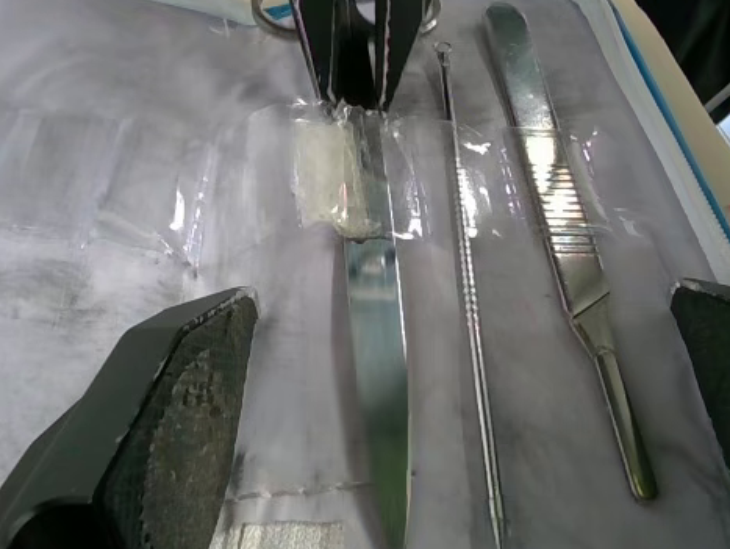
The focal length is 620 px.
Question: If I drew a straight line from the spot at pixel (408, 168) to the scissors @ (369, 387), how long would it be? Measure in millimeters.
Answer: ~47 millimeters

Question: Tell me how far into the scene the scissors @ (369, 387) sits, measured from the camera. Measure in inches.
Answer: Close to 3.8 inches.

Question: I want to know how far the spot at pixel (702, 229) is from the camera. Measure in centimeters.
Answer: Roughly 10.8 centimeters from the viewpoint.

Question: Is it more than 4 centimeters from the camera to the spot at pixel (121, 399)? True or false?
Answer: true

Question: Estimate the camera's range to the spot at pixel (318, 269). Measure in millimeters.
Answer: The camera is 110 millimeters from the spot at pixel (318, 269).

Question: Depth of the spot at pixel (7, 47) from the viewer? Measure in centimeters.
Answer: About 15.3 centimeters from the camera.

